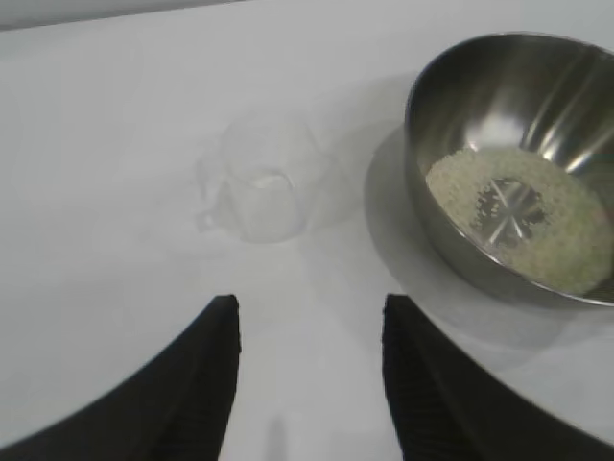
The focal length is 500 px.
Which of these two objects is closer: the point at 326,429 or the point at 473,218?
the point at 326,429

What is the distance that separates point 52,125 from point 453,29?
379 millimetres

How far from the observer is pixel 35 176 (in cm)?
35.7

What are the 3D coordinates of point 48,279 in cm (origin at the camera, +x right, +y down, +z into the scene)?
(-17.1, 4.0, 31.8)

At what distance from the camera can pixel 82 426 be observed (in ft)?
0.220

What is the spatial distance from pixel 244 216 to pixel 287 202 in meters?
0.034

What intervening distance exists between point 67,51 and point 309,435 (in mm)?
370

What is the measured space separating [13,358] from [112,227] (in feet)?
0.325

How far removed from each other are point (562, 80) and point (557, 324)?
192 mm

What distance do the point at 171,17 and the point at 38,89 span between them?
14.2 cm

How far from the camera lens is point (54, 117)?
38.7 centimetres

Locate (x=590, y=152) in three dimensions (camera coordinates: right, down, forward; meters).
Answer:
(0.221, -0.053, 0.396)

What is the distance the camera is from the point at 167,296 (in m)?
0.321

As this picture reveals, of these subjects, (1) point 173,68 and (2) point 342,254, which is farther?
(1) point 173,68

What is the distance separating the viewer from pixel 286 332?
1.039 feet

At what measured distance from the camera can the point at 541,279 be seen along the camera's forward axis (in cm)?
34.9

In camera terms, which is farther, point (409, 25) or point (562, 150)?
point (409, 25)

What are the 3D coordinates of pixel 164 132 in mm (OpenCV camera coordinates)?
(-119, -68, 392)

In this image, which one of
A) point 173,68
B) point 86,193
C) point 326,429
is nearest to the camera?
point 326,429

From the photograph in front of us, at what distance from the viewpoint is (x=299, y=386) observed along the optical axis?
0.301 meters

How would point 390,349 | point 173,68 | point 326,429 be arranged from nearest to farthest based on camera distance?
1. point 390,349
2. point 326,429
3. point 173,68

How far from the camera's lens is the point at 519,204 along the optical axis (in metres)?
0.386

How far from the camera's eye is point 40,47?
16.78 inches
